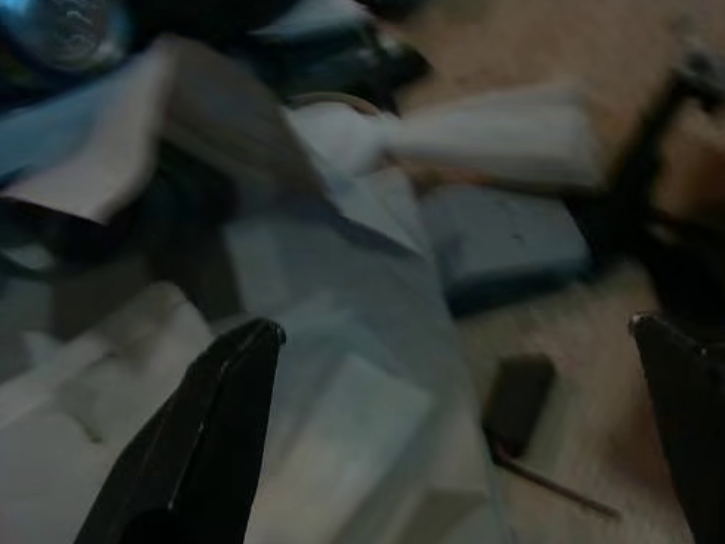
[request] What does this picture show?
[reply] A dim, blurry view between two gripper fingers of a cluttered surface with pale, paper-like items on the left and a few dark objects on a tan surface on the right.
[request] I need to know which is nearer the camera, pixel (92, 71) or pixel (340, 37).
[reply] Pixel (92, 71).
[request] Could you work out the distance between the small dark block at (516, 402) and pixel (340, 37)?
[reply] About 22.5 centimeters.
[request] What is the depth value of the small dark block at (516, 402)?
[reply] About 20.7 centimeters.
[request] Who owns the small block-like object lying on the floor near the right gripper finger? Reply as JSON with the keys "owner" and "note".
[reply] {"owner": null, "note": "The photo doesn't show who owns it, so I can't tell."}
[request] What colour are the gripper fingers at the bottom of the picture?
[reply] Black or very dark
